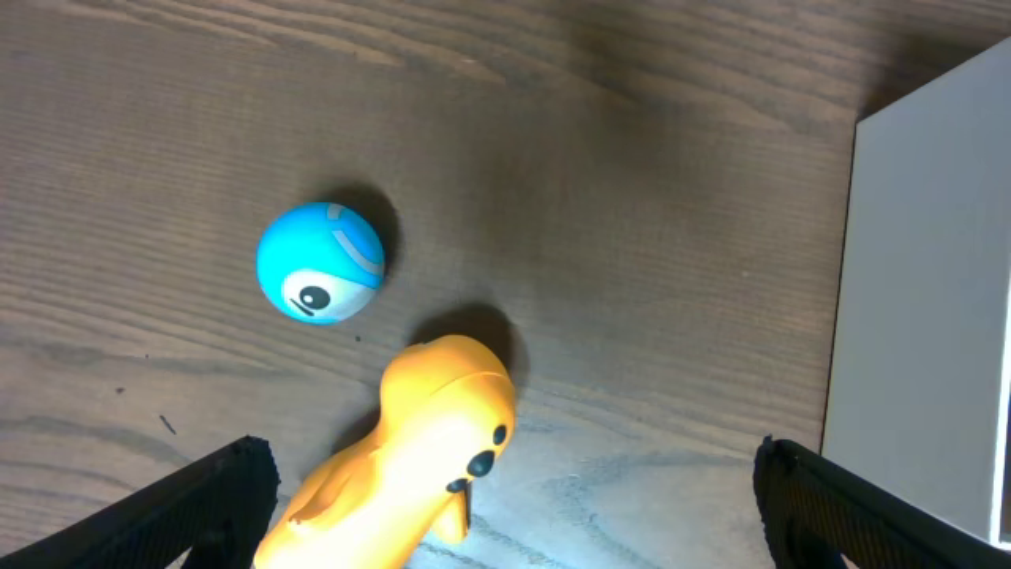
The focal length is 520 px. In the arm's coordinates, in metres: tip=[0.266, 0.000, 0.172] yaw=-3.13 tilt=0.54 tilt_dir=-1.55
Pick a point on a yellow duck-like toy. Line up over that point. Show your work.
Yellow duck-like toy: pixel (381, 495)
Spot straight below the gripper: (509, 385)
Error right in the picture ≈ -0.053 m
Error up in the picture ≈ -0.044 m
Picture right, in the arm's axes = (cos(yaw), sin(yaw)) = (cos(-3.13), sin(-3.13)) = (-1.000, -0.012)
Picture up, in the arm's axes = (-sin(yaw), cos(yaw)) = (0.012, -1.000)
Move = error right × picture right + error up × picture up = -0.053 × (-1.000, -0.012) + (-0.044) × (0.012, -1.000) = (0.052, 0.045) m
Goal = tip + move = (0.266, 0.000) + (0.052, 0.045) = (0.318, 0.045) m
Distance to move = √(0.052² + 0.045²) = 0.069 m
Already lined up (within 0.02 m)? 0.069 ≥ 0.02, so no
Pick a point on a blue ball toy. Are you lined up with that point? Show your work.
Blue ball toy: pixel (321, 260)
Spot straight below the gripper: (509, 385)
Error right in the picture ≈ -0.083 m
Error up in the picture ≈ 0.055 m
Picture right, in the arm's axes = (cos(yaw), sin(yaw)) = (cos(-3.13), sin(-3.13)) = (-1.000, -0.012)
Picture up, in the arm's axes = (-sin(yaw), cos(yaw)) = (0.012, -1.000)
Move = error right × picture right + error up × picture up = -0.083 × (-1.000, -0.012) + 0.055 × (0.012, -1.000) = (0.084, -0.054) m
Goal = tip + move = (0.266, 0.000) + (0.084, -0.054) = (0.350, -0.054) m
Distance to move = √(0.084² + (-0.054)²) = 0.100 m
Lined up (within 0.02 m)? 0.100 ≥ 0.02, so no
